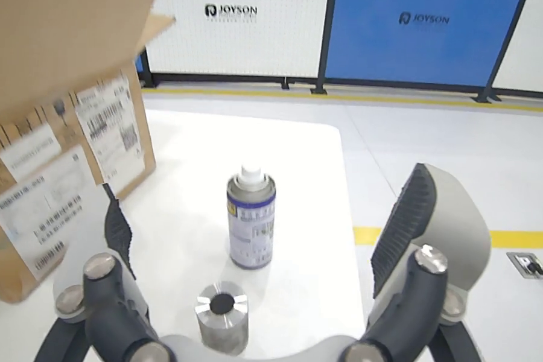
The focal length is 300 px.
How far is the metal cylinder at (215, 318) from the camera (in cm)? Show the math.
Real span ~ 3.4 cm
Edge pixels: (197, 319), (248, 318)
Span in the image = sqrt((248 - 197)**2 + (319 - 318)**2) = 51 px
Depth = focal length * real span / span in the image = 300 * 3.4 / 51 = 20.0 cm
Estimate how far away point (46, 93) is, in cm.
24.5
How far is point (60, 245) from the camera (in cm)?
29.6
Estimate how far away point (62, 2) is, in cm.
20.3
